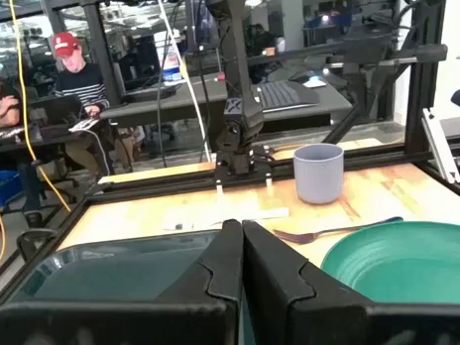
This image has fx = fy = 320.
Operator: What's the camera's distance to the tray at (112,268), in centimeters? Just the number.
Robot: 51.3
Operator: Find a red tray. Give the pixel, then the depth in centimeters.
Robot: Not in frame.
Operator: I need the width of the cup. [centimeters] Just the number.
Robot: 8.3
